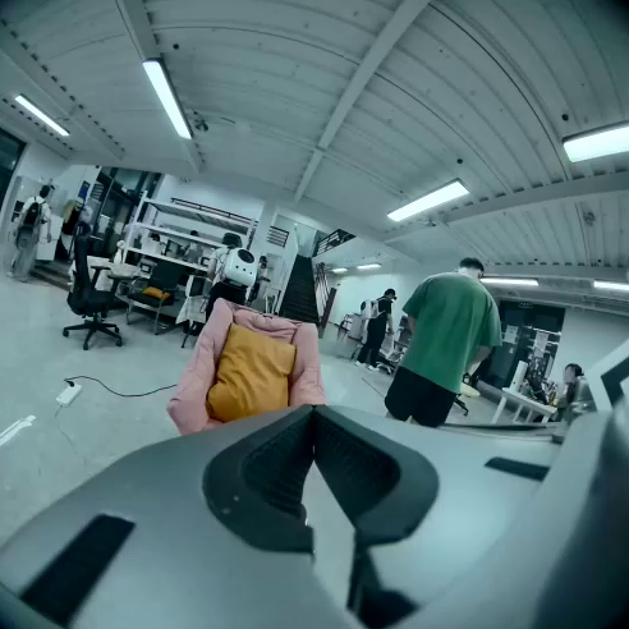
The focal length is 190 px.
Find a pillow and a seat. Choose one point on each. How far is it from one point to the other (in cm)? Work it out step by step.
Pillow: pixel (256, 364), depth ≈ 84.8 cm
Seat: pixel (188, 405), depth ≈ 52.7 cm
Offset across the image ≈ 16.0 cm
Depth offset = 84.8 - 52.7 = 32.1 cm
Total distance = √(offset across the image² + depth offset²) = √(16.0² + 32.1²) = 35.9 cm
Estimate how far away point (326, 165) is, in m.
2.30
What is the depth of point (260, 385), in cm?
78.4
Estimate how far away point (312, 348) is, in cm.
107.8
